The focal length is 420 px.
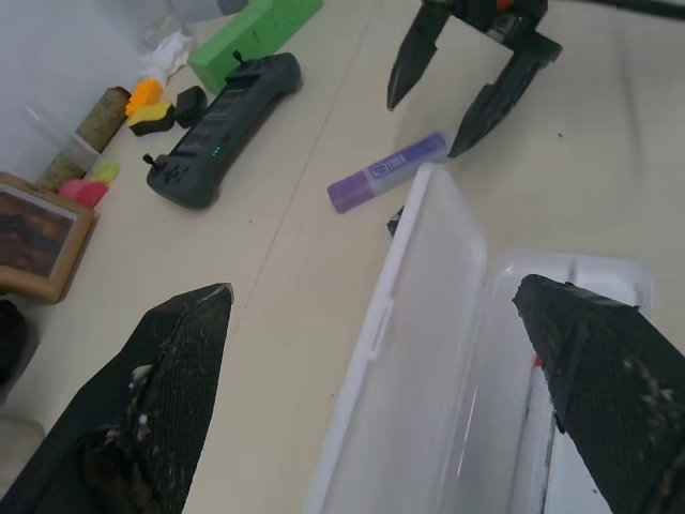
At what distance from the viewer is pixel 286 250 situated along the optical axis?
0.381 metres

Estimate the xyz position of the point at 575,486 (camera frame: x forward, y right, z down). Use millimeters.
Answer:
(212, 117, 115)

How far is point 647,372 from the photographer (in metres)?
0.061

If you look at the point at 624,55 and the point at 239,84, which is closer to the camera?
the point at 624,55

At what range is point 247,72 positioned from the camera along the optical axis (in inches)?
19.98

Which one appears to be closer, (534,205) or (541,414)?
(541,414)

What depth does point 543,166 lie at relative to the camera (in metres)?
0.318

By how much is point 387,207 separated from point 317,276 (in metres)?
0.083

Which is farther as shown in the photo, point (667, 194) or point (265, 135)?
point (265, 135)

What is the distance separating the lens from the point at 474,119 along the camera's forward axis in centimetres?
26.7

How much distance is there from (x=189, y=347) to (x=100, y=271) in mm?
479

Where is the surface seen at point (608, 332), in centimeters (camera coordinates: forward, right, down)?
(6.9, 4.4, 1.2)

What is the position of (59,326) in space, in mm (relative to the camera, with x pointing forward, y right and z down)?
(458, -306, 73)

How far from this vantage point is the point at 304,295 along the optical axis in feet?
1.132

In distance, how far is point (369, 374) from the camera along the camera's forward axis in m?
0.176

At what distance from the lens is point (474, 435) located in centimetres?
23.9

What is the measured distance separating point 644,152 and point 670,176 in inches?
1.01

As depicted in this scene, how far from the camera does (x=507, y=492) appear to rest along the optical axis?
0.220m

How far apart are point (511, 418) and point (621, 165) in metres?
0.194

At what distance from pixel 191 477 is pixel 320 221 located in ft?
1.040

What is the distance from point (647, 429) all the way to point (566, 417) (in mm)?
21

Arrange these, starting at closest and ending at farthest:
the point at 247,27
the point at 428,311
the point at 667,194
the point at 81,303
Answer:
the point at 428,311
the point at 667,194
the point at 81,303
the point at 247,27

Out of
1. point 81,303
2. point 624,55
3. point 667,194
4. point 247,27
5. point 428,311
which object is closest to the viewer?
point 428,311
